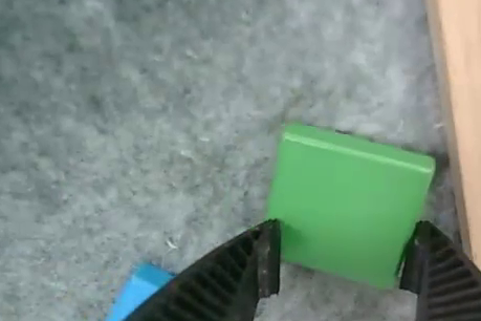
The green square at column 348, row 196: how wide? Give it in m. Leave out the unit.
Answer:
0.040
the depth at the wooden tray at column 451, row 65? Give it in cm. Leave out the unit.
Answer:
11.1
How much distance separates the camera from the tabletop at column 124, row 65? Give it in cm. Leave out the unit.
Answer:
11.2
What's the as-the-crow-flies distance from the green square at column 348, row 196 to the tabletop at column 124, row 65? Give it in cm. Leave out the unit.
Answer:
6.4
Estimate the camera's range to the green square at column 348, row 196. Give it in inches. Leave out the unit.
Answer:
4.9
